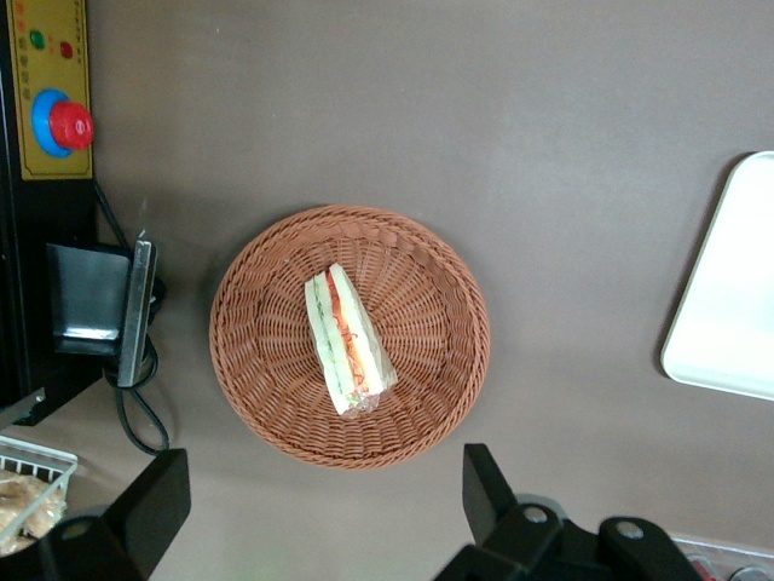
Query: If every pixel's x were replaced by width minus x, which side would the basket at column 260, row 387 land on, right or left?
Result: right
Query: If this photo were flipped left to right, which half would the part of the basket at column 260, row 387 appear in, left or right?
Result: right
